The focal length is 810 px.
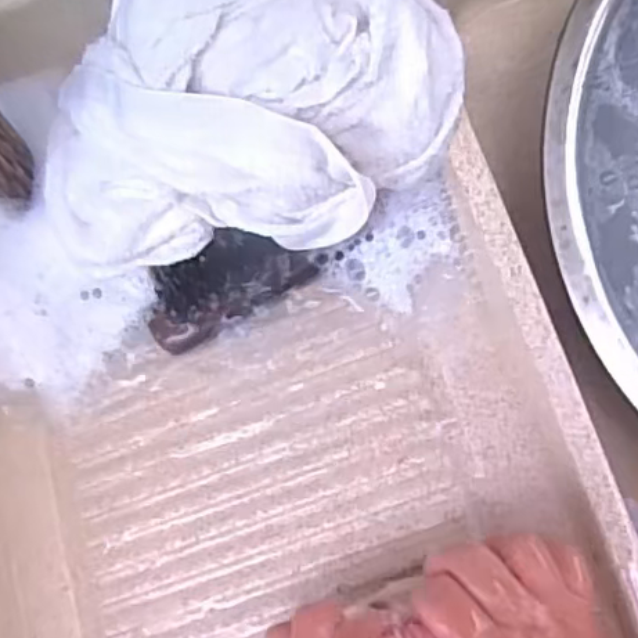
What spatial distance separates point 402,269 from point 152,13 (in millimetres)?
185

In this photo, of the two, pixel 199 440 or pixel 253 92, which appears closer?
pixel 253 92

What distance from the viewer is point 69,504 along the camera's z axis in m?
0.465

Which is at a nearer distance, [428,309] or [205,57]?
[205,57]

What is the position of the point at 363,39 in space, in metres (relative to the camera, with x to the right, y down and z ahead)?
(0.020, -0.127, 0.369)

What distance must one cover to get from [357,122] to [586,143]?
137mm

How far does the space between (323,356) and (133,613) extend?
6.89 inches

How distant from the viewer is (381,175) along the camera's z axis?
16.41 inches

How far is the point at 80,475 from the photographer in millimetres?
464

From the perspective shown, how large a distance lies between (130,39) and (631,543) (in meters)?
0.336

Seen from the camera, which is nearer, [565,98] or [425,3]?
[425,3]

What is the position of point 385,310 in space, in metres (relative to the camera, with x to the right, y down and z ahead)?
(0.037, -0.004, 0.454)

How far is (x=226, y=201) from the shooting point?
0.419m

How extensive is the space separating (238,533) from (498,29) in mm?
360

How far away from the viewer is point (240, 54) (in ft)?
1.226

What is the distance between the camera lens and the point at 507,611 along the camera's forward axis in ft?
1.131

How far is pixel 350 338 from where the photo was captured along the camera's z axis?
0.457m

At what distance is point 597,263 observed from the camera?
449mm

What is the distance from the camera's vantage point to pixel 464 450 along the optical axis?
0.428 meters

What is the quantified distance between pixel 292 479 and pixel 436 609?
0.395 ft

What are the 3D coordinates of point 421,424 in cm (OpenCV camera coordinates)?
(5.5, 5.7, 43.6)
